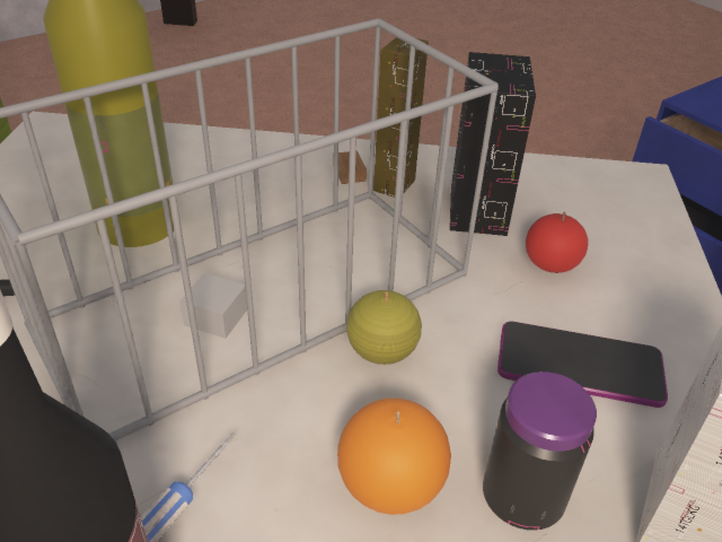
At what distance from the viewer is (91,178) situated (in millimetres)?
714

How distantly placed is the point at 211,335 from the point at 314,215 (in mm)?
204

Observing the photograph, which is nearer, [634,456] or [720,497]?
[720,497]

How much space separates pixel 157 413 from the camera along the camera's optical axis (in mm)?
583

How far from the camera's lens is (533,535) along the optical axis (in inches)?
20.50

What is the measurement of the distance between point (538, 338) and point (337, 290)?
201 mm

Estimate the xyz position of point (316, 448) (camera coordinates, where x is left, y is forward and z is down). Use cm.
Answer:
(3.6, 57.3, 14.2)

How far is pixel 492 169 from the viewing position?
0.745 meters

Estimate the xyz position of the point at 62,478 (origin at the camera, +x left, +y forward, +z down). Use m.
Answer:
(0.126, 0.303, 0.088)

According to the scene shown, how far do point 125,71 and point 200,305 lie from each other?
22.1 centimetres

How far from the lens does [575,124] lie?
8.746 feet

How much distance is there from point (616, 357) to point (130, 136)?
1.634ft

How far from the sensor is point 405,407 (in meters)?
0.514

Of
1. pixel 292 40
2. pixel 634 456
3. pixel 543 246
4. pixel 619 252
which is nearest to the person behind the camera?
pixel 634 456

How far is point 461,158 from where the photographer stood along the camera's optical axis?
74.0 cm

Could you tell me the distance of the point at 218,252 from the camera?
74.9 centimetres
